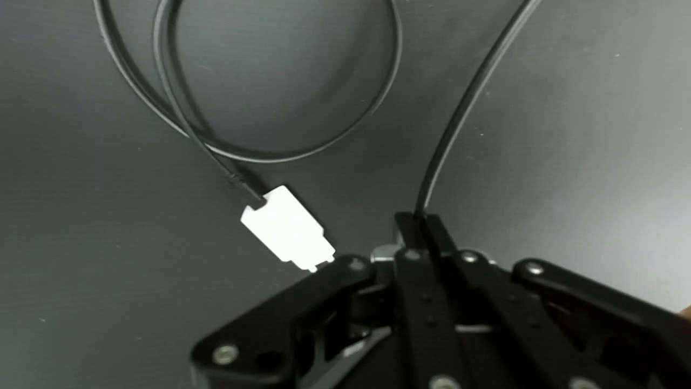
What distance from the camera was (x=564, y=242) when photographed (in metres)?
0.347

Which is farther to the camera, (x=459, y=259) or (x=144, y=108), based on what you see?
(x=144, y=108)

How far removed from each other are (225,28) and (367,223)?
0.570ft

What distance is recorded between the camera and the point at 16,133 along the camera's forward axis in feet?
0.869

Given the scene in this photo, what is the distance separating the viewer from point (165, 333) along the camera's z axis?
381 millimetres

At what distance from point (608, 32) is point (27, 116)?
14.83 inches

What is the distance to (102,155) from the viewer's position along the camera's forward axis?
0.277 m

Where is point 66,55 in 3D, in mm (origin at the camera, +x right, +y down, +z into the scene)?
(-171, -86, 241)

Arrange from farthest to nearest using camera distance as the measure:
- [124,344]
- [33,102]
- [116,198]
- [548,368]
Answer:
[124,344] > [116,198] > [33,102] > [548,368]

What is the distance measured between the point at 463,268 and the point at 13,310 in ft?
1.346

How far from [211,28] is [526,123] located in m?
0.218

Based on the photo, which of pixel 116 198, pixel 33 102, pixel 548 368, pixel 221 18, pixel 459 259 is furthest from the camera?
pixel 116 198

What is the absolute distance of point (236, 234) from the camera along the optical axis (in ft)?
1.053

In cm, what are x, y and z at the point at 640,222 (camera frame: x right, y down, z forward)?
(25.1, 2.2, 34.1)

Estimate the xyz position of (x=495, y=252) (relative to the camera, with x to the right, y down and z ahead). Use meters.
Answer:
(0.130, 0.049, 0.347)

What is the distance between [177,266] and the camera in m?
0.336

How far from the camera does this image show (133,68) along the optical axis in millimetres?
247

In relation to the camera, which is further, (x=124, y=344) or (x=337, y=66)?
(x=124, y=344)

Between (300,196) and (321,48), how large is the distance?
0.110 m

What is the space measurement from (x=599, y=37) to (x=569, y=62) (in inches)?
0.85

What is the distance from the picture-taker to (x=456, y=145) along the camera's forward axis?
11.30 inches

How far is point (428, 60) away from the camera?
252 mm

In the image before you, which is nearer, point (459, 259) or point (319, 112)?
point (459, 259)
